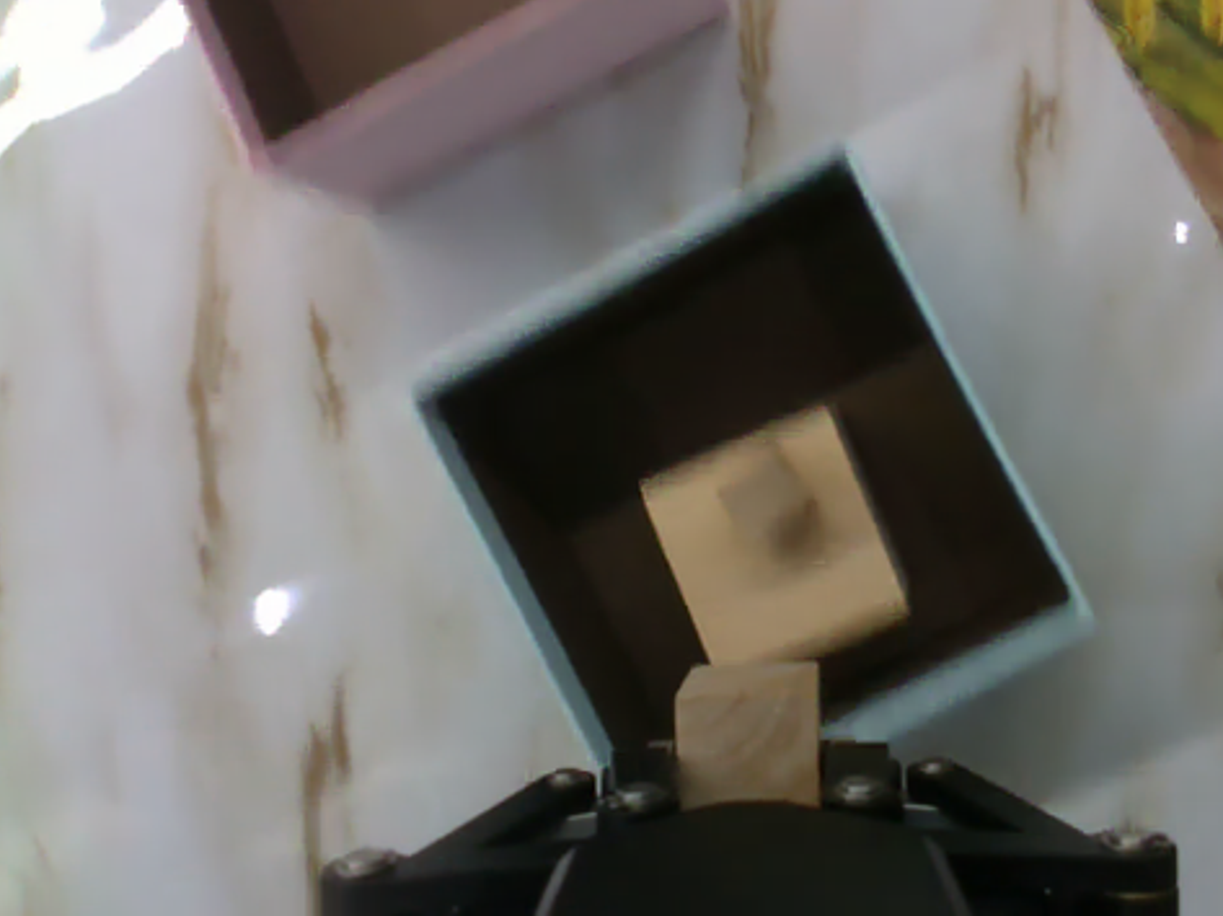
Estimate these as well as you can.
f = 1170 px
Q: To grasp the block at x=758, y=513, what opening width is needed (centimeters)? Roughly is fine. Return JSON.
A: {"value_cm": 6}
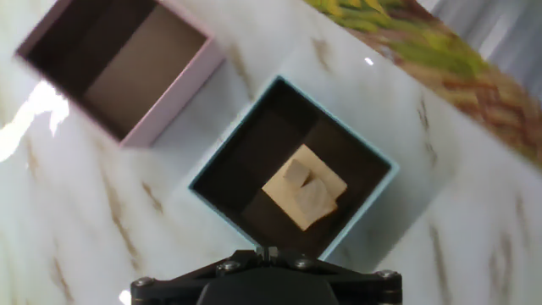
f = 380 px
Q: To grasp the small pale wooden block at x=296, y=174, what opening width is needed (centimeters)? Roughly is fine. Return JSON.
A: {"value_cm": 2}
